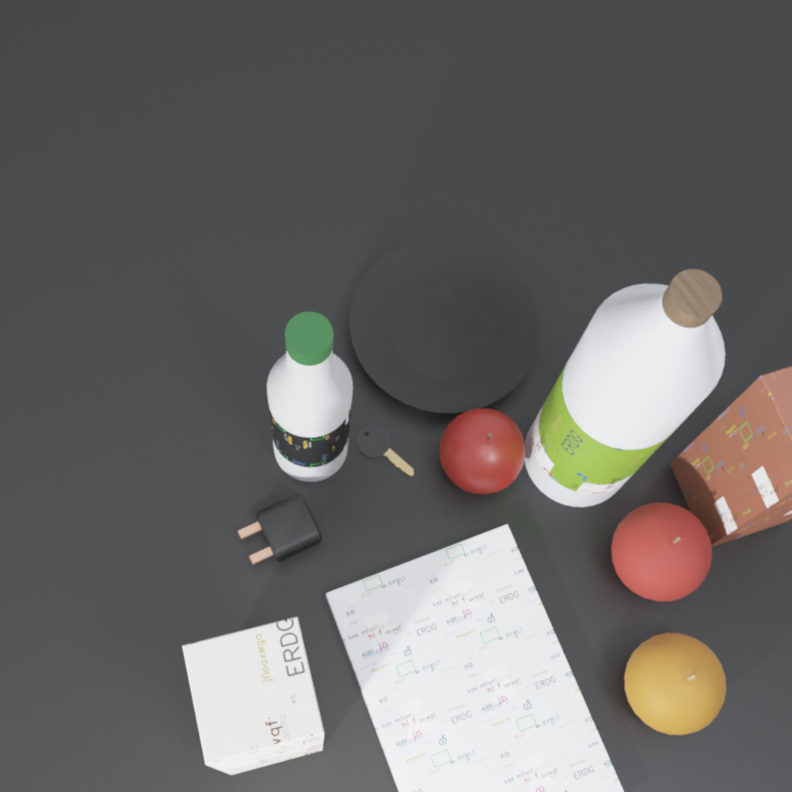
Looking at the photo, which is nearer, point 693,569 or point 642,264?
point 693,569

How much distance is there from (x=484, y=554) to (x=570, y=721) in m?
0.141

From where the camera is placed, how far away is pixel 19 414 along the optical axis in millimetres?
905

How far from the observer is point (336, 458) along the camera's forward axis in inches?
34.30

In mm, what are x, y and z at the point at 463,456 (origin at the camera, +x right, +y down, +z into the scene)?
(52, 47, 859)

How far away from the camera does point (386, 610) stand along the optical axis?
858mm

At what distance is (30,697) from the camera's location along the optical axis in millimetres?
830

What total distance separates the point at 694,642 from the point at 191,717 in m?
0.377

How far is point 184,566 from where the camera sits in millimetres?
872

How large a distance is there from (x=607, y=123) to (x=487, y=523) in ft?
1.320

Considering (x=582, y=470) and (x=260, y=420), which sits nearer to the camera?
(x=582, y=470)

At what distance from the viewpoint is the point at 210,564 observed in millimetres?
874

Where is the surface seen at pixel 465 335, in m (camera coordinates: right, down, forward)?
(0.059, -0.052, 0.952)

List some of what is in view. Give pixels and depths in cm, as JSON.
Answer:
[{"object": "key", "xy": [380, 447], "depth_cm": 91.2}]

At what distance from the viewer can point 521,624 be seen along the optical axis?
0.861m

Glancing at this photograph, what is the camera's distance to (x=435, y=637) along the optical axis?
85.3cm

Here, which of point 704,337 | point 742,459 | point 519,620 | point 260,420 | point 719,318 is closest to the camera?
point 704,337

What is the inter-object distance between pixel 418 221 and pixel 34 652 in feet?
1.570
